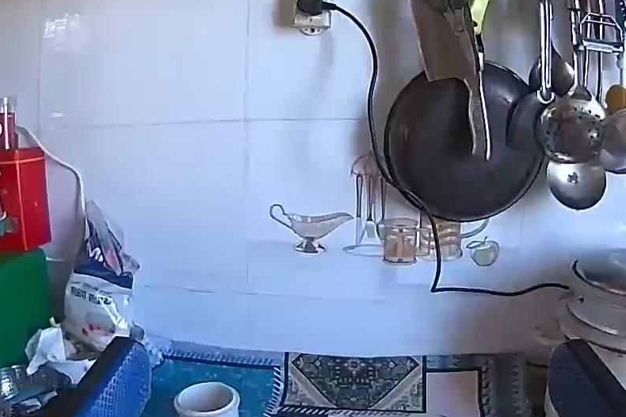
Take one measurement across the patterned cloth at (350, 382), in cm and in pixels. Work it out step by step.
Actual span ≈ 24.0 cm
Edge pixels: (288, 380), (424, 385)
Span in pixels = √((424 - 288)² + (385 - 380)²) = 136 px
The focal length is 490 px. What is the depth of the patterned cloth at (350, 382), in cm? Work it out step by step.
Depth = focal length × actual span / span in pixels = 490 × 24.0 / 136 = 86.5 cm
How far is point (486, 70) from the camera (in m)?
0.657
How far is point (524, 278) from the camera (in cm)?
78.3
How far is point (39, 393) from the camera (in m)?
0.635
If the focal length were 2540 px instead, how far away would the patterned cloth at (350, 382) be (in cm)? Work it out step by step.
Depth = focal length × actual span / span in pixels = 2540 × 24.0 / 136 = 448.2 cm
